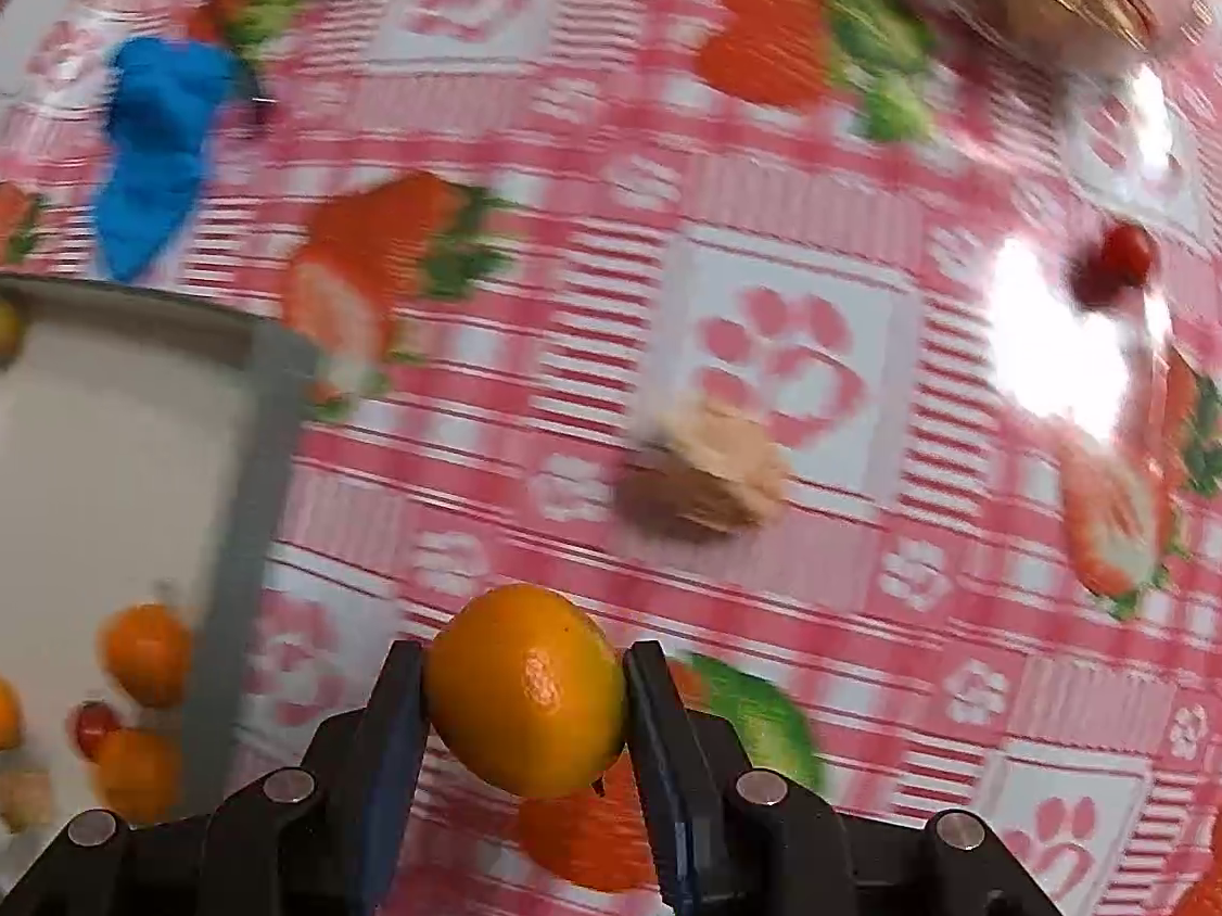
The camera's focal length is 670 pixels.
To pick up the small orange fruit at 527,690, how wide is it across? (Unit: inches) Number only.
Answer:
1.4
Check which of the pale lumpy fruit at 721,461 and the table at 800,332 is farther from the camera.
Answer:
table
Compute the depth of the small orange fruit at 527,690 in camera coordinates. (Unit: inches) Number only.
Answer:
4.0
